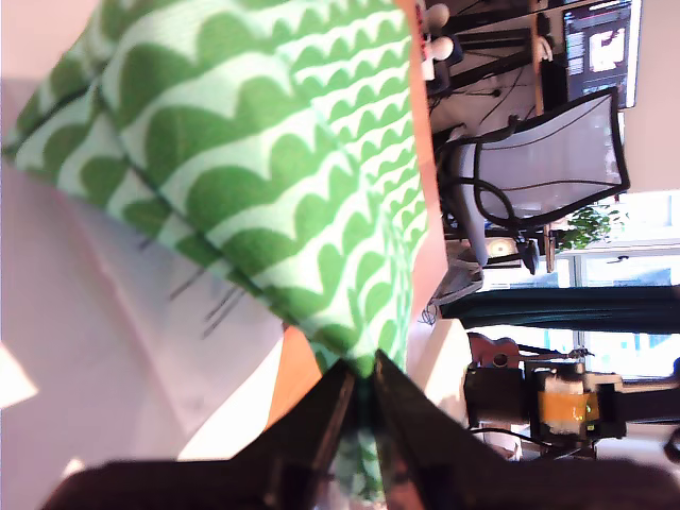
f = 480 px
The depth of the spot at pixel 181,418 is 17.5 cm.
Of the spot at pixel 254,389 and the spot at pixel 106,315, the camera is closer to the spot at pixel 106,315.
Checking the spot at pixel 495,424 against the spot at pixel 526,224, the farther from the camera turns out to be the spot at pixel 526,224.
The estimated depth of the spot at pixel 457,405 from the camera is 52.0 cm.
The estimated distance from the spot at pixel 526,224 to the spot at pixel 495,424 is 172.3 cm.
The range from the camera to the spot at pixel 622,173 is 188.7 cm.
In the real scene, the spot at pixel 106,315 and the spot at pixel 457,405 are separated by 44.1 cm, point to point.
